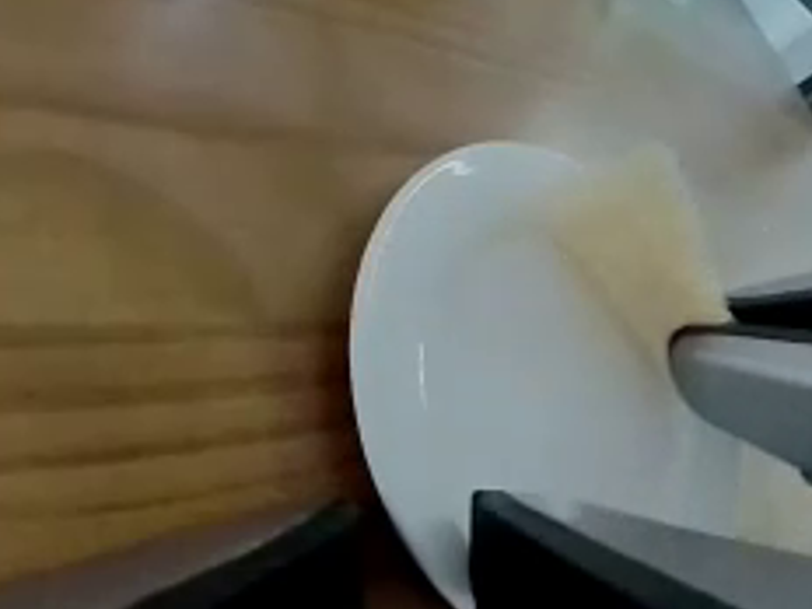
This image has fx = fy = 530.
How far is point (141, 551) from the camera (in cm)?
8.5
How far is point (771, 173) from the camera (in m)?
0.347
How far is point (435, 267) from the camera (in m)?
0.138
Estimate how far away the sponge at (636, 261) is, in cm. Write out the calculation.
Real size ≈ 4.2 cm
Endpoints: (583, 284), (705, 232)
Size in the image = √((705 - 583)² + (284 - 232)²) = 133 px
Distance from the camera = focal length · real size / size in the image = 530 · 4.2 / 133 = 16.7 cm
